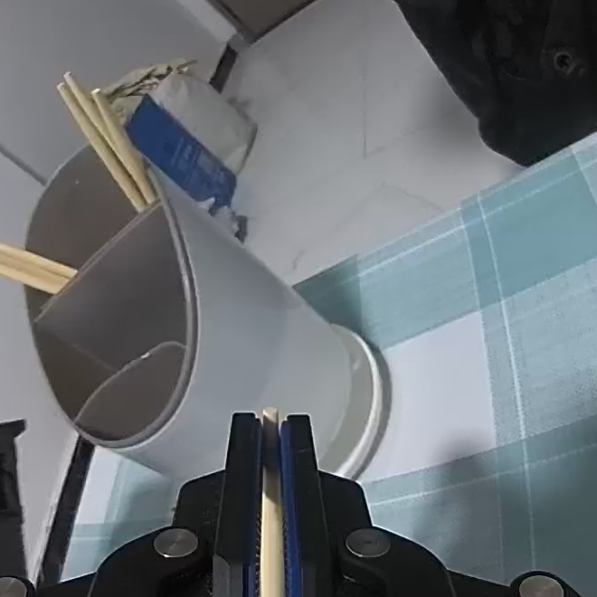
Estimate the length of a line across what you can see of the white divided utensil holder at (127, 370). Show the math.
True size ≈ 10.2 cm
Edges: (105, 445), (258, 261)
Size in pixels = √((258 - 105)² + (445 - 261)²) = 239 px
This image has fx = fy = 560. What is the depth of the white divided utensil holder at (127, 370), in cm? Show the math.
Distance = focal length · true size / size in pixels = 560 · 10.2 / 239 = 23.9 cm
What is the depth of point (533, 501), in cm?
18.6
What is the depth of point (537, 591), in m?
0.06
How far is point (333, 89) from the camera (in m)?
1.58
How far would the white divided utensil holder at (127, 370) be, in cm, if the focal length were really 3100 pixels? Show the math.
Distance = focal length · true size / size in pixels = 3100 · 10.2 / 239 = 132.3 cm
